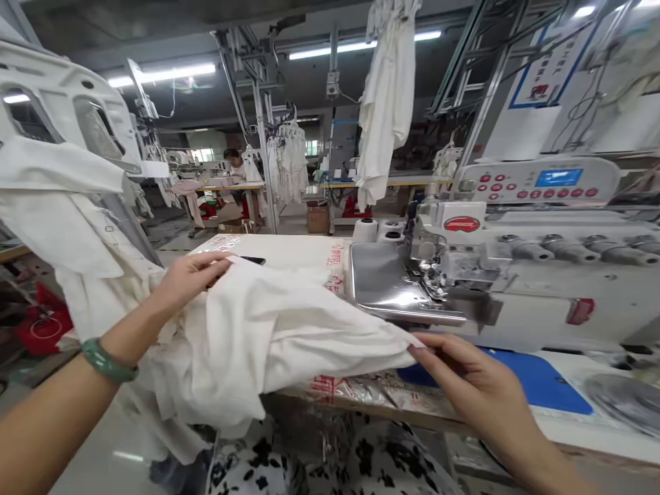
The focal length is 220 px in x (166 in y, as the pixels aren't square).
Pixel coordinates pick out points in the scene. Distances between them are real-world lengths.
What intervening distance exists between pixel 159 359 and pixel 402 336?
0.331m

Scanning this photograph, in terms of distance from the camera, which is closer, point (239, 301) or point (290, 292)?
point (239, 301)

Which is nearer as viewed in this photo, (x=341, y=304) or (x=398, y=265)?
(x=341, y=304)

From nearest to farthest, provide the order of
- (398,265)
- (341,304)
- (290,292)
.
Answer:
1. (290,292)
2. (341,304)
3. (398,265)

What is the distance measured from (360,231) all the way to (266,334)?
0.447 metres

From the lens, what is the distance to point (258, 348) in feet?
0.682

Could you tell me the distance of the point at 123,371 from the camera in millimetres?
172

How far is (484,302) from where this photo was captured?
1.037 feet

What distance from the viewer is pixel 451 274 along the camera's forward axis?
24.2 cm

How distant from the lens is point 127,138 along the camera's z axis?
0.655 feet

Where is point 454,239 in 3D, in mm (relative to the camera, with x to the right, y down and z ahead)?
(122, -11, 258)

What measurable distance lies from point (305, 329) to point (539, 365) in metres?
0.301

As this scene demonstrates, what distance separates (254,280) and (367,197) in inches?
44.62

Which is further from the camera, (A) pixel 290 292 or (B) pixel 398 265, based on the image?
(B) pixel 398 265

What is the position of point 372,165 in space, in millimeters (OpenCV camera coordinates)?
(171, -478, 1006)

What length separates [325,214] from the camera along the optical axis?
262.5 cm

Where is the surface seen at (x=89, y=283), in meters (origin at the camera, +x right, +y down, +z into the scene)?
(-0.296, 0.061, 0.206)

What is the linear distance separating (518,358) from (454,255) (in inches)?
8.97

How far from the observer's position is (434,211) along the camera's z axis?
0.919 ft

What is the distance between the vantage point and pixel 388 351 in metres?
0.243

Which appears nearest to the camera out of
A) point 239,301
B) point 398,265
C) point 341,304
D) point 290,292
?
point 239,301

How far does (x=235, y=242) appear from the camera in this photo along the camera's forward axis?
0.648 meters

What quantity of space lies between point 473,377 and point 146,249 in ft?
2.557
